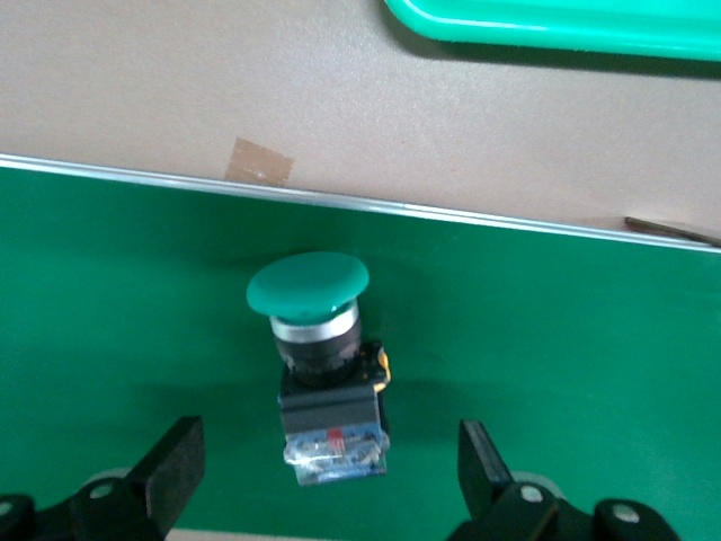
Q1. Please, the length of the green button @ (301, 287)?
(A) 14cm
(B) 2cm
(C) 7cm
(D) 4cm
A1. (D)

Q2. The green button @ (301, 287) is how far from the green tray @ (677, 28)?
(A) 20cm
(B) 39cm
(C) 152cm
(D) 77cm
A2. (A)

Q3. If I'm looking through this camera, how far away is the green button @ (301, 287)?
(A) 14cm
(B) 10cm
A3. (A)

